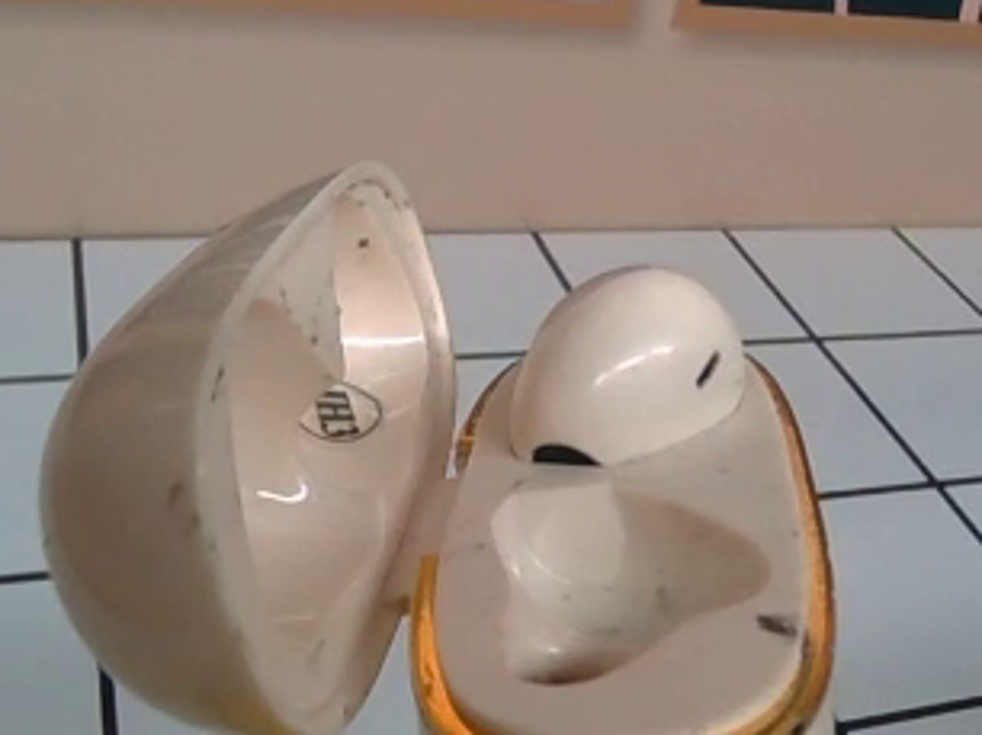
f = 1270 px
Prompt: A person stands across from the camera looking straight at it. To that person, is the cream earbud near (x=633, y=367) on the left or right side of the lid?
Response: left

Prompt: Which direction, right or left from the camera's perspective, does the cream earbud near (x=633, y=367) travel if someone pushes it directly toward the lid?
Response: left

